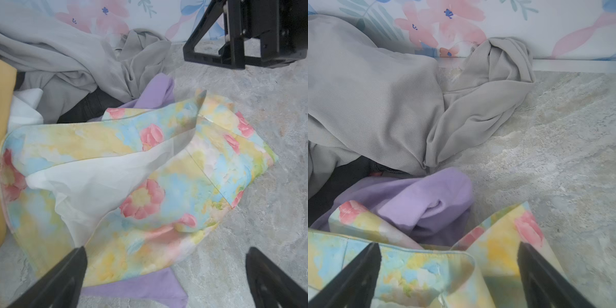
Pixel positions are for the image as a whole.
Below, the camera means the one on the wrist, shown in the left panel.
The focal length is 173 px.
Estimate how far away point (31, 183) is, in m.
0.16
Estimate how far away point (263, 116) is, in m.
0.38
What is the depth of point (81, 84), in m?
0.25
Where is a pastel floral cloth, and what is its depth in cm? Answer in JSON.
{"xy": [162, 171], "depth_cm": 19.5}
